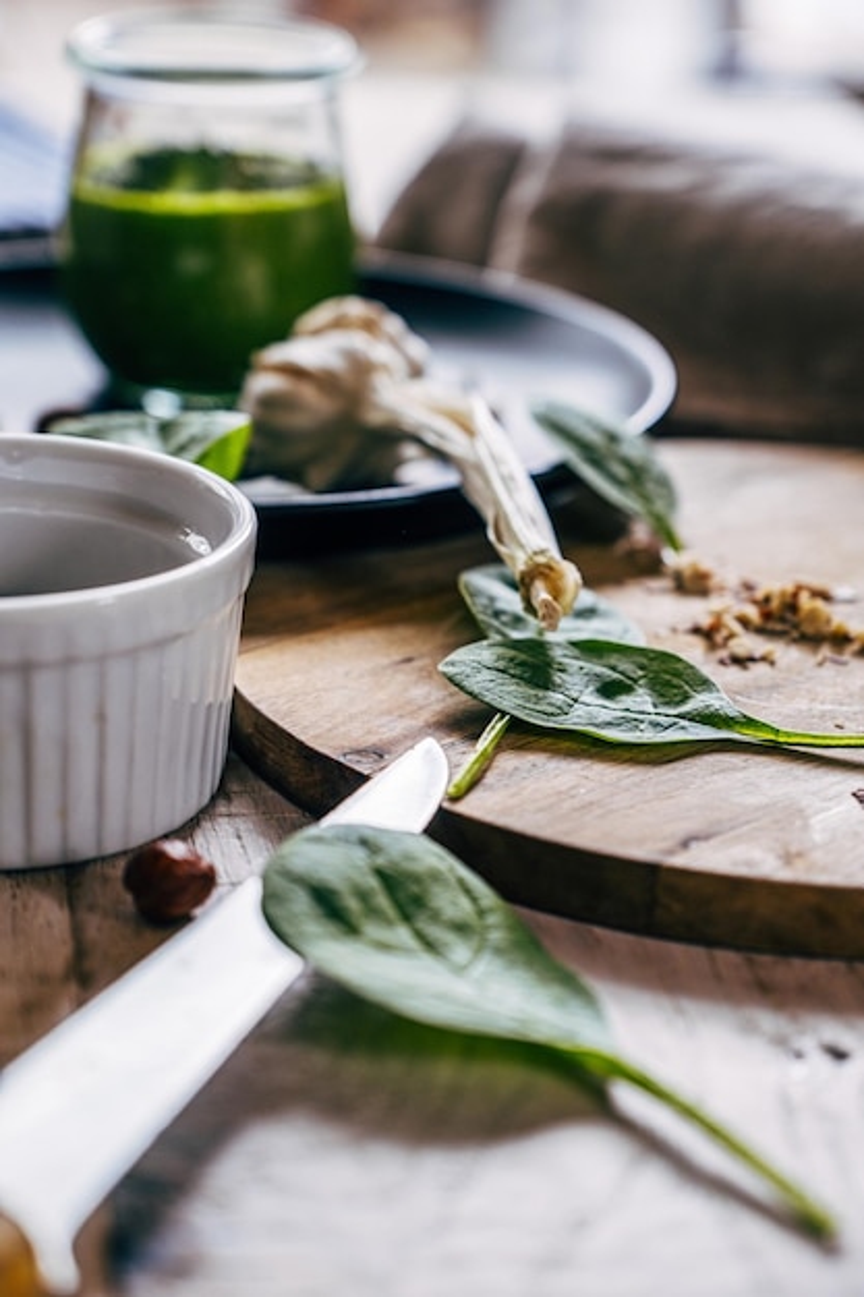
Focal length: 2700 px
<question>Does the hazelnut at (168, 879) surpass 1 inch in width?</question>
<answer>No</answer>
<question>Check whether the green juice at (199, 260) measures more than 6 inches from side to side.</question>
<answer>No</answer>
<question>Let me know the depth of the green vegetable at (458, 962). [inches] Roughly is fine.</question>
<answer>17 inches</answer>
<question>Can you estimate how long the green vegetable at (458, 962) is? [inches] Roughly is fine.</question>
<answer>4 inches</answer>
